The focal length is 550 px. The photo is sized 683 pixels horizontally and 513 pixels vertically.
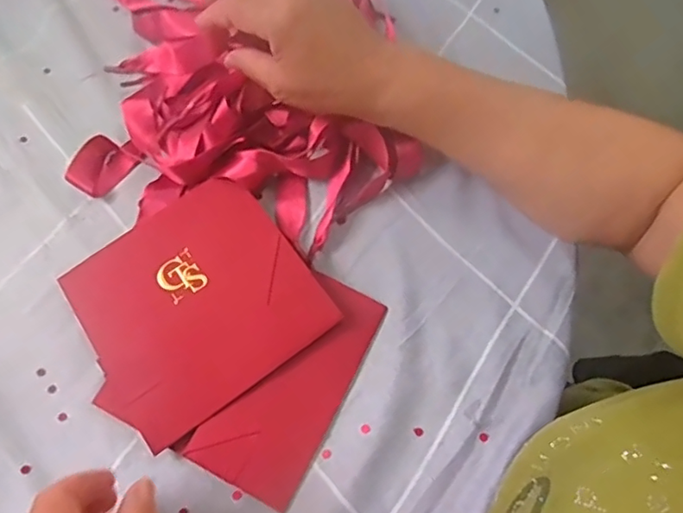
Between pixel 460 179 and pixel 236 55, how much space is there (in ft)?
0.591

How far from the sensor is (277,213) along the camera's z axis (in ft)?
1.294

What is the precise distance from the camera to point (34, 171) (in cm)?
42.8

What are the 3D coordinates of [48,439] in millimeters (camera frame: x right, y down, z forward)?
(-181, 113, 349)

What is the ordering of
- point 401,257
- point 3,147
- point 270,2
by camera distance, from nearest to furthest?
point 270,2 → point 401,257 → point 3,147

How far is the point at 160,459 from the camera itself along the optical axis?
0.340 meters

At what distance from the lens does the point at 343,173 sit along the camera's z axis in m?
0.394

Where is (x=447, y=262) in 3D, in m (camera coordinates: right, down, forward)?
(0.073, 0.004, 0.377)

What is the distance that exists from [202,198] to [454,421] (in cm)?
22.3

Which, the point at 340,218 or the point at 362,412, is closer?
the point at 362,412

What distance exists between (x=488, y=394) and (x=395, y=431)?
62 millimetres

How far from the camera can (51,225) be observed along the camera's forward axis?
0.413 metres

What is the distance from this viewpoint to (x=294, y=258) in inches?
14.14

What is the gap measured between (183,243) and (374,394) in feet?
0.532

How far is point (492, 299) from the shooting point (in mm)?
365

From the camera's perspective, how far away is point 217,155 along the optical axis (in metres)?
0.399

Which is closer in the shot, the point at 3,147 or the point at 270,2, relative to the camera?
the point at 270,2

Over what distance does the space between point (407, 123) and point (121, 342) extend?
0.230 meters

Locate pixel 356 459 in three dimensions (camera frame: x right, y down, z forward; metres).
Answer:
(0.009, 0.121, 0.330)

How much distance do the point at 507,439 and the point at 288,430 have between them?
5.20 inches

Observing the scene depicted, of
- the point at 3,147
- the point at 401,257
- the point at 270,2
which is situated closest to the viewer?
the point at 270,2

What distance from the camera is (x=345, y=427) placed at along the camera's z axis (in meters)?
0.339

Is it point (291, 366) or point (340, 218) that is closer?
point (291, 366)
